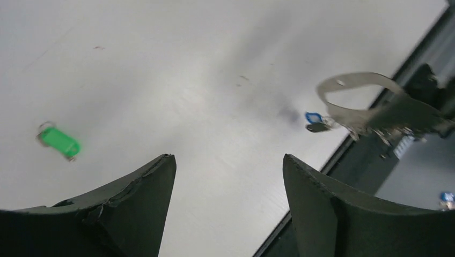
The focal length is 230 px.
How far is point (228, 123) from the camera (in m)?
0.382
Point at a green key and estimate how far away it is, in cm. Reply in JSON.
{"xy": [52, 137], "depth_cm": 30.4}
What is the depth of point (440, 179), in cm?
56.9
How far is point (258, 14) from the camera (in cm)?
37.8
